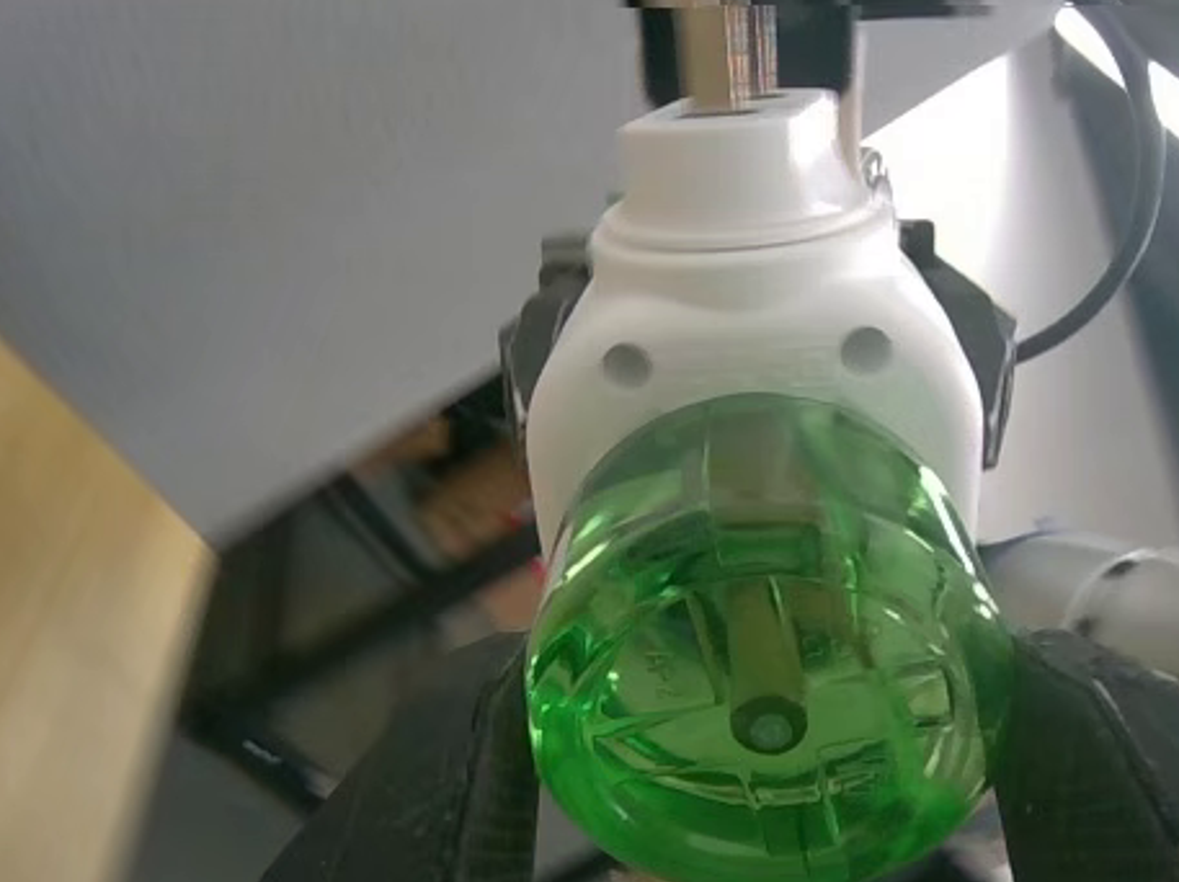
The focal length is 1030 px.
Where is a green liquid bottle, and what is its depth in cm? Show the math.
Pixel: (770, 664)
Endpoints: (543, 606), (1010, 691)
Apparent span = √((1010 - 543)² + (691 - 606)²) = 475 px
True span ≈ 3.9 cm
Distance = focal length · true span / apparent span = 1030 · 3.9 / 475 = 8.5 cm
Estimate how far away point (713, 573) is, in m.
0.086
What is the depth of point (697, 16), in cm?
11.1
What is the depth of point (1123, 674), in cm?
8.0
